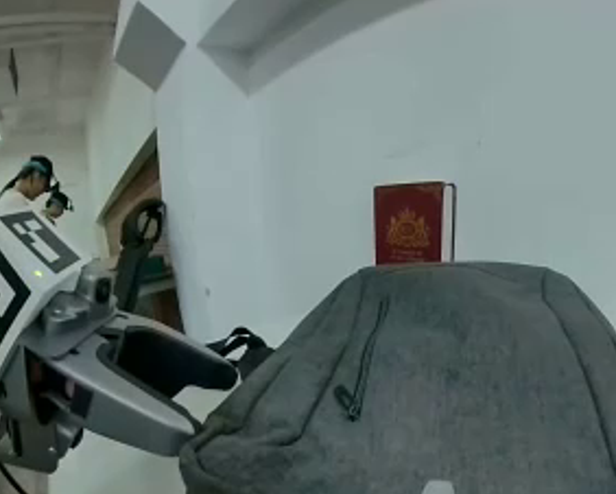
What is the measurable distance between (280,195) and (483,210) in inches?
23.42

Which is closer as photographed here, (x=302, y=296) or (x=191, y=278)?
(x=302, y=296)

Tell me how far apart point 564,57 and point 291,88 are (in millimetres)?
645

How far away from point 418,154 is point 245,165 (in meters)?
0.629

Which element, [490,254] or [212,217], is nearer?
[490,254]

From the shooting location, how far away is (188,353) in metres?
0.265

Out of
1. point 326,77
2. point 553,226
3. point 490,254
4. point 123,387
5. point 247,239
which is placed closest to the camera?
point 123,387

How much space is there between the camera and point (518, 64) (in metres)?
0.418

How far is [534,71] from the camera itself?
400 millimetres

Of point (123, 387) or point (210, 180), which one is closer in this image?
point (123, 387)

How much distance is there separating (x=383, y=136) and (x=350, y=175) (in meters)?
0.115

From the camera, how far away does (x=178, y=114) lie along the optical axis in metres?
1.067

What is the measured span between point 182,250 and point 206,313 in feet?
0.818

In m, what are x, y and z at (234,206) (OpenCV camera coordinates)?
(-0.221, -0.124, 1.066)

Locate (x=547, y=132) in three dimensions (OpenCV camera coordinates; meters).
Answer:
(0.314, -0.184, 0.392)

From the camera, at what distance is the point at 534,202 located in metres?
0.412

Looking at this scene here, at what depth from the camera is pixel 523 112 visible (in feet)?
1.376

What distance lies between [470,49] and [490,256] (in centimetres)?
34.0

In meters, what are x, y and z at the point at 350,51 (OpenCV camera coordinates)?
(0.068, -0.416, 0.696)

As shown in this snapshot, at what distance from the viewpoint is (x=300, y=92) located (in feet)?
2.784

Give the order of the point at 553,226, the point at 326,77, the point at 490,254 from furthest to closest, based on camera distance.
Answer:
the point at 326,77 → the point at 490,254 → the point at 553,226

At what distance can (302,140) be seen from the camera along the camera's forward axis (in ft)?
2.806

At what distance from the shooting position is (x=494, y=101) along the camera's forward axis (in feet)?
1.492
